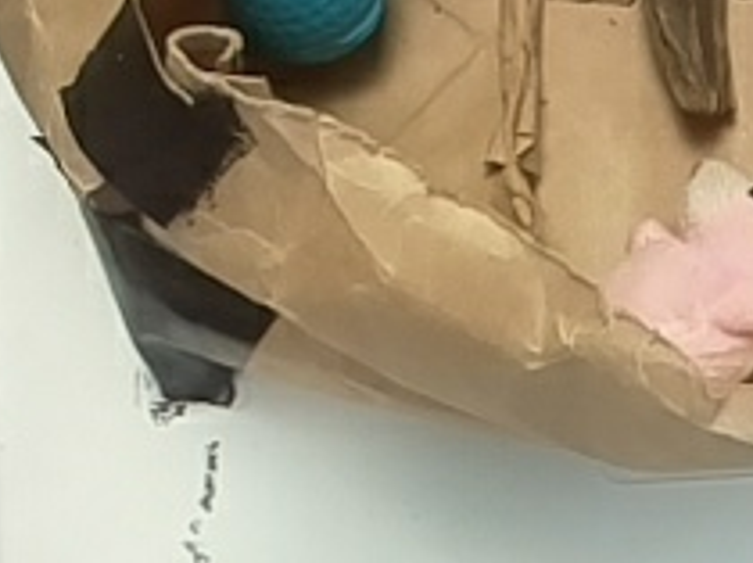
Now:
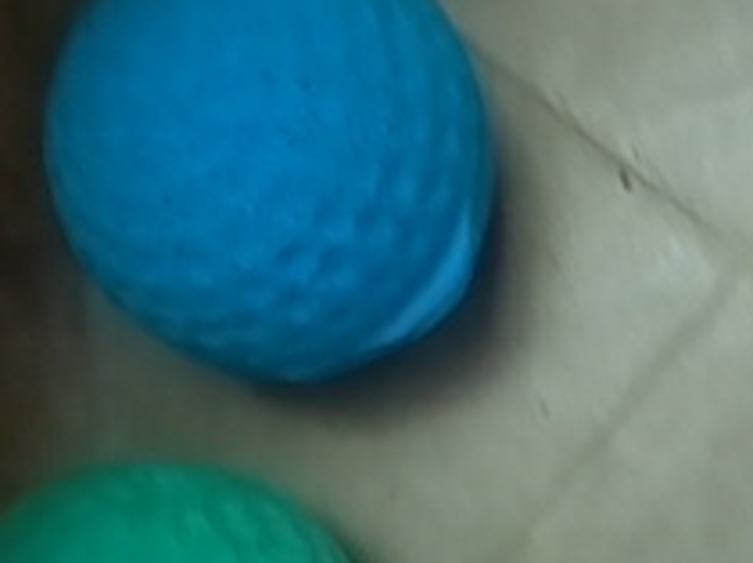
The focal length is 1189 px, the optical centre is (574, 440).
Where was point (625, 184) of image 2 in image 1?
[437, 11]
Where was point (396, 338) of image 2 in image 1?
[345, 43]
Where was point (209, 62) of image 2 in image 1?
out of view
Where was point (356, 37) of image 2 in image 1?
out of view
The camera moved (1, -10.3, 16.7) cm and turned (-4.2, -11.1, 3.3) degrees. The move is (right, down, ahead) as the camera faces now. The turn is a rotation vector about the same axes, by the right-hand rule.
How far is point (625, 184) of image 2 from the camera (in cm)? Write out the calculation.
Match in image 1: (437, 11)
Lens distortion: small
Without the rotation = (437, 11) rotated by (4.2, 11.1, -3.3) degrees = (640, -86)
Parallax in y = -86 − 184 = -270 px
Pixels from centre = -86 − 440 = -526 px
Depth = (focal length × move down − pixels from centre × move ahead) / parallax = (1189 × (-10.3) − (-526) × 16.7) / (-270) = (-12246.7 − (-8784.2)) / (-270) = -3462.5 / (-270) = 12.8 cm
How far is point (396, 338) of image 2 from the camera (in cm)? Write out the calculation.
Match in image 1: (345, 43)
Lens distortion: small
Without the rotation = (345, 43) rotated by (4.2, 11.1, -3.3) degrees = (550, -40)
Parallax in y = -40 − 338 = -378 px
Pixels from centre = -40 − 440 = -480 px
Depth = (focal length × move down − pixels from centre × move ahead) / parallax = (1189 × (-10.3) − (-480) × 16.7) / (-378) = (-12246.7 − (-8016)) / (-378) = -4230.7 / (-378) = 11.2 cm
